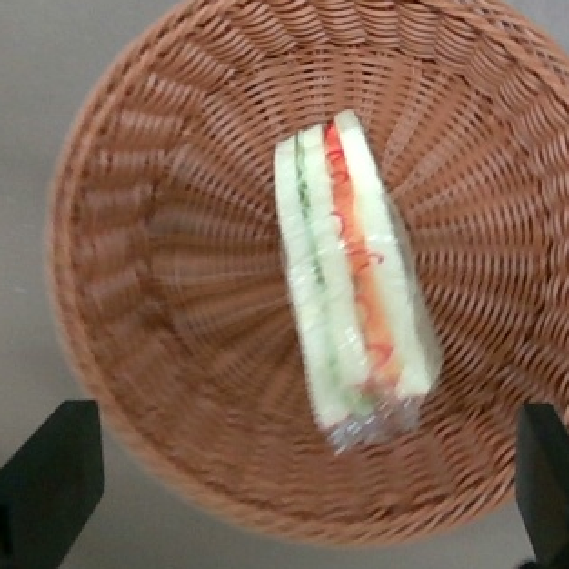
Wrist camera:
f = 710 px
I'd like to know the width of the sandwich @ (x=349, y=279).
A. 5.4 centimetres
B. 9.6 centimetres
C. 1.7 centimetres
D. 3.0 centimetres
A. 5.4 centimetres
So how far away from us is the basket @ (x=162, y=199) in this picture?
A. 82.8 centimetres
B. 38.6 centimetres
B. 38.6 centimetres
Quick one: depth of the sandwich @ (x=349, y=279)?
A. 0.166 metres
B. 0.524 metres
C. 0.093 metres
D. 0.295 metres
D. 0.295 metres
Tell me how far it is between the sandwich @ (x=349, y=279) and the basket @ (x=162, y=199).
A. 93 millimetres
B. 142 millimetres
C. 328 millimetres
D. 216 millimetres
B. 142 millimetres
